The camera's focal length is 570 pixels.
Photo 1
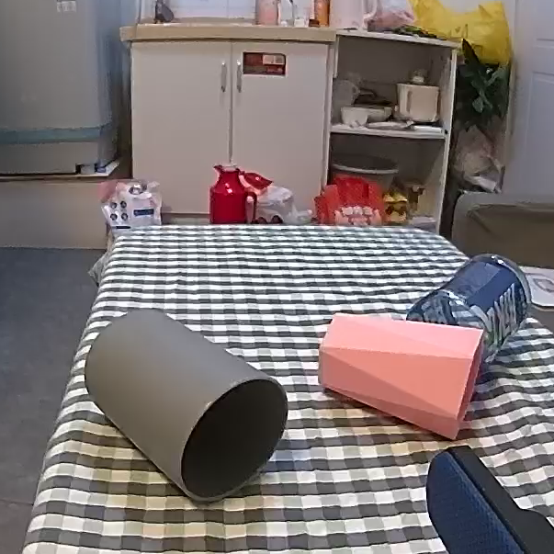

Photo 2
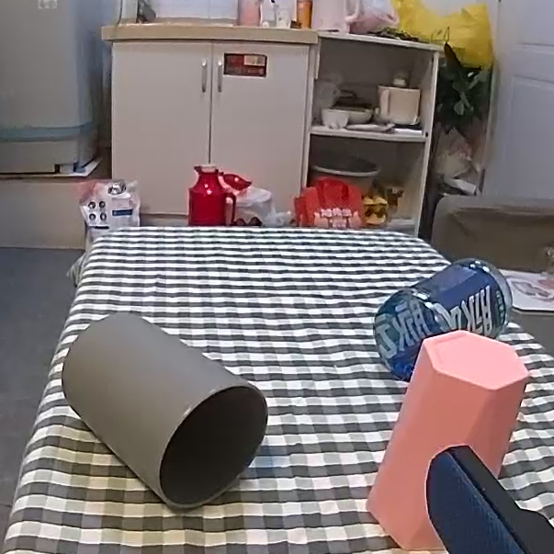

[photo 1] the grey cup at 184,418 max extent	4.5 inches
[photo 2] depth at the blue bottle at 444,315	13.6 inches
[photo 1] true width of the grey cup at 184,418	2.6 inches
